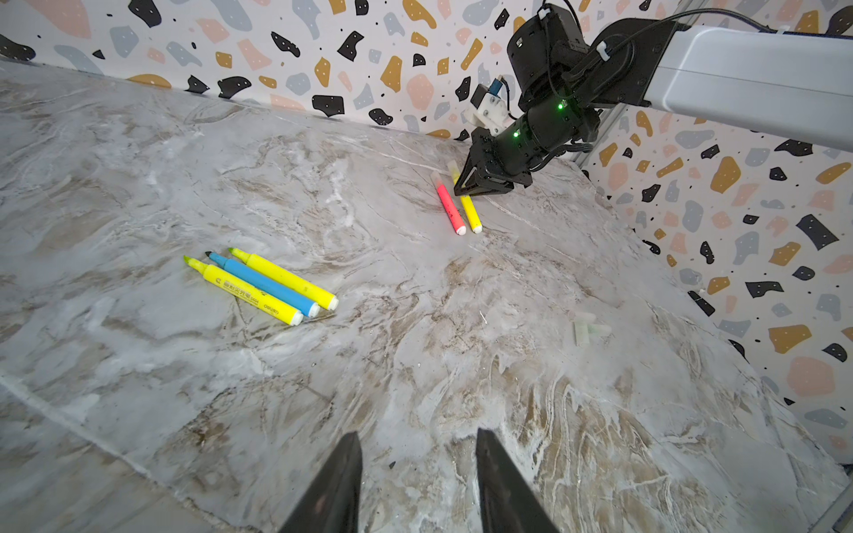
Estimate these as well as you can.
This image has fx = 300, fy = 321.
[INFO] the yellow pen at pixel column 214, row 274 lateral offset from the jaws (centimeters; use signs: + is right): -19.2
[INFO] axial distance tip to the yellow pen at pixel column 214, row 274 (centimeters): 19.6
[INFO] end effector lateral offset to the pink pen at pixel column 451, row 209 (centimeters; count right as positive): 5.1
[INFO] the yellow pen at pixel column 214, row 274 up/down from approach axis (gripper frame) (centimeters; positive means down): 3.5
